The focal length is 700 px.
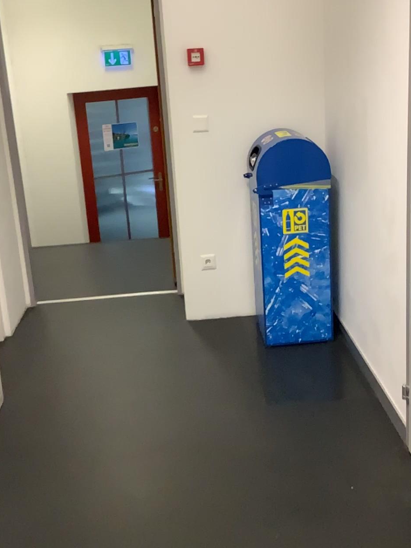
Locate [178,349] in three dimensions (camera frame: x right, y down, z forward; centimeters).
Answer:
(-14, 39, 374)

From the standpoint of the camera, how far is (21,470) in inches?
110

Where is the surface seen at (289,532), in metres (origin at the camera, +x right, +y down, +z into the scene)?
(0.28, 0.84, 2.37)

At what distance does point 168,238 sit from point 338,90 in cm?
128

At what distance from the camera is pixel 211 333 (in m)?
3.91

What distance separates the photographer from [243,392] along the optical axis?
327 centimetres

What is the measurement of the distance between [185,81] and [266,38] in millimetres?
483

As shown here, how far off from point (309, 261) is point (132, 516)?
1536mm

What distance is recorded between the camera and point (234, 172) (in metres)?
3.83

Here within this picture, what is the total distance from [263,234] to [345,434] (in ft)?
3.52

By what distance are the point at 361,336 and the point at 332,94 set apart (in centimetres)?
122

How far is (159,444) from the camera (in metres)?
2.91

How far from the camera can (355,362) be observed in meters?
3.45

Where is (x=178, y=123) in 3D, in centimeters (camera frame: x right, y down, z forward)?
(-14, -80, 370)

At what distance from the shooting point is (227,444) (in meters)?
2.88

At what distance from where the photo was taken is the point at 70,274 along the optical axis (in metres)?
4.94

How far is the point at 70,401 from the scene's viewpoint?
3.27m
